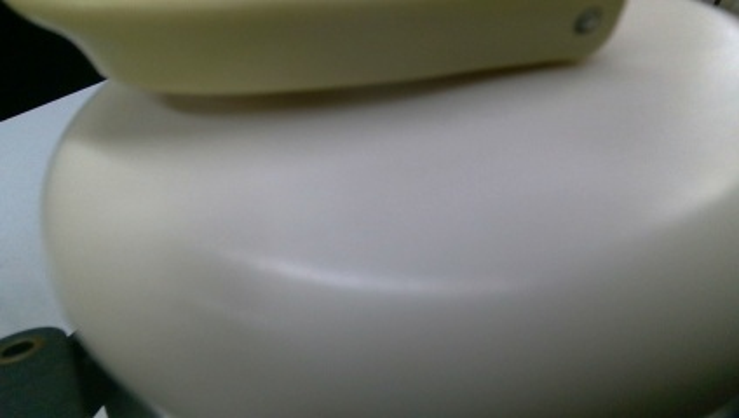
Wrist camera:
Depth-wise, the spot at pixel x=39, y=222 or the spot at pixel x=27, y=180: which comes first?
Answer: the spot at pixel x=39, y=222
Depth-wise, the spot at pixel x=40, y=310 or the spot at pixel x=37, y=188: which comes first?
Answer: the spot at pixel x=40, y=310
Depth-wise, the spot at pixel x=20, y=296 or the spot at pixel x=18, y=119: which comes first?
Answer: the spot at pixel x=20, y=296
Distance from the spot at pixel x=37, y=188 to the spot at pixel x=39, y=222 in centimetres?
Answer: 3.9 cm
